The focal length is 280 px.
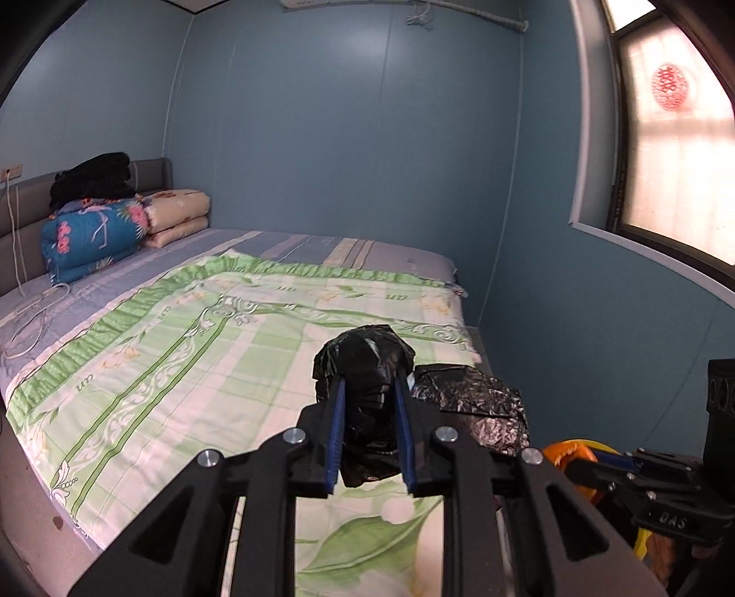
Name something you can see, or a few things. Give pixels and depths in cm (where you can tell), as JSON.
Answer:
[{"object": "green-and-white quilt", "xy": [207, 368], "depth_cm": 54.0}, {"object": "window", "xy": [671, 138]}, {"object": "crumpled black plastic bag", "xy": [365, 363], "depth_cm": 12.2}]

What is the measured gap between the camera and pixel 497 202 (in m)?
1.524

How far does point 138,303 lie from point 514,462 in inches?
41.71

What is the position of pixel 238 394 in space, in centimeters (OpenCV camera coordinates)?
(-25.0, 15.9, 49.1)

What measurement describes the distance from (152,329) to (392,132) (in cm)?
161.3

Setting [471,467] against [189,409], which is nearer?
[471,467]

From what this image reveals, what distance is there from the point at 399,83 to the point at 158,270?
170.5 centimetres

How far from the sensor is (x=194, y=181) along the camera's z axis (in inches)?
70.57

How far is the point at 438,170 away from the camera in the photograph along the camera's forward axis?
1.521m

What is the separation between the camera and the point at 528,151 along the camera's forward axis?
1.174m

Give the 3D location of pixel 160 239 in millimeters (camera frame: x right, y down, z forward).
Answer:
(-1277, -451, 1353)

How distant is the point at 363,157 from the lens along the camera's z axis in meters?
1.568

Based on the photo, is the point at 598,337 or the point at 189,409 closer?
the point at 189,409

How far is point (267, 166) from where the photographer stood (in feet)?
5.515

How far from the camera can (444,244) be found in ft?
5.589

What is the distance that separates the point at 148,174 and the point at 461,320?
2.461 metres

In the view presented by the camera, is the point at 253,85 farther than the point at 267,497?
Yes

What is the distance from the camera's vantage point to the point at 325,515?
0.979 ft
